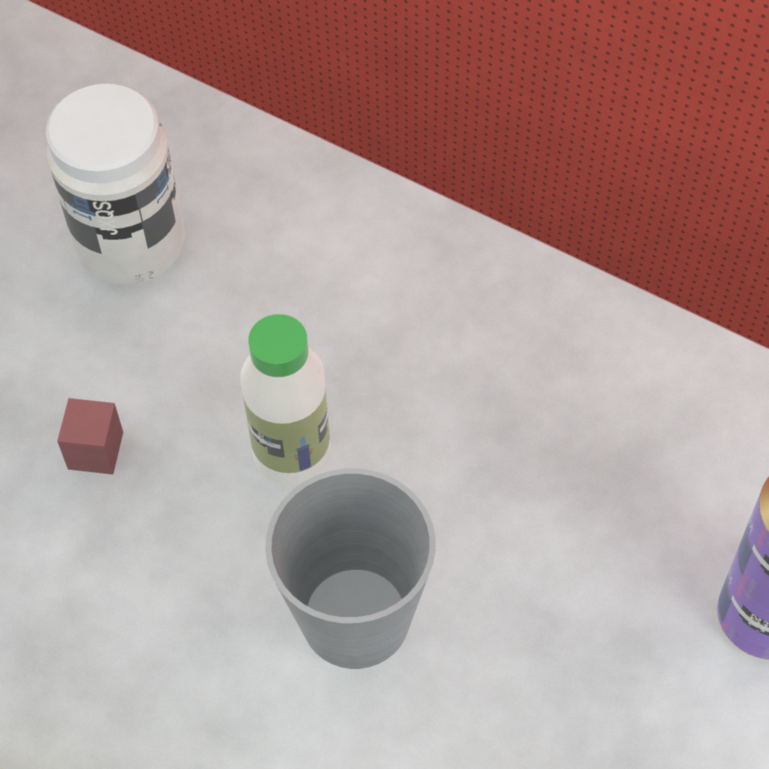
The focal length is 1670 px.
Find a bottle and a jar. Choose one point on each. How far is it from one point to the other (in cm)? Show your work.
Bottle: pixel (285, 401), depth ≈ 86.4 cm
Jar: pixel (115, 183), depth ≈ 92.6 cm
Gap across the image ≈ 15.5 cm
Depth gap = 92.6 − 86.4 = 6.2 cm
Straight-line distance = √(gap across the image² + depth gap²) = √(15.5² + 6.2²) = 16.7 cm
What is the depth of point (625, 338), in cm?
98.6
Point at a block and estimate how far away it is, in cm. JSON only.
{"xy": [90, 436], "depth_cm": 91.9}
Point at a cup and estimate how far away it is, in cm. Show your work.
Pixel: (351, 563)
Edges: (267, 535), (421, 592)
Span in the image = √((421 − 267)² + (592 − 535)²) = 164 px
Actual span ≈ 8.1 cm
Depth = focal length × actual span / span in the image = 1670 × 8.1 / 164 = 82.5 cm
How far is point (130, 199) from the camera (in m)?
0.94
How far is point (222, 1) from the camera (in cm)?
145.6
